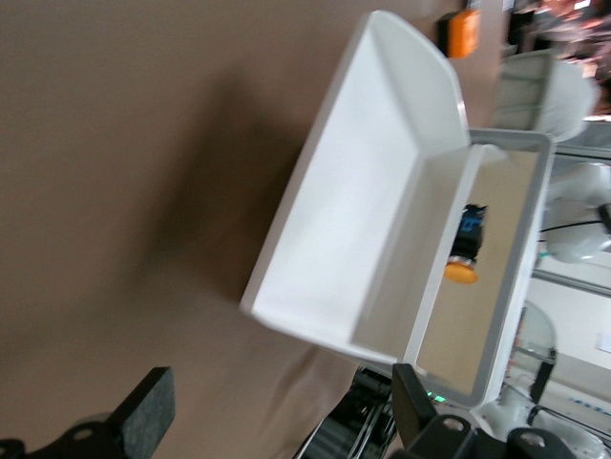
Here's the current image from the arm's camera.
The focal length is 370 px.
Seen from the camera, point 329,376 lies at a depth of 74.3 cm.
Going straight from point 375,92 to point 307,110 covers 15.8 cm.
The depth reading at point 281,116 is 44.7 cm.
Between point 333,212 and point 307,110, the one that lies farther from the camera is point 307,110.
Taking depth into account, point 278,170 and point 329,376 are 46.6 cm apart.
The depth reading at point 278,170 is 46.7 cm.
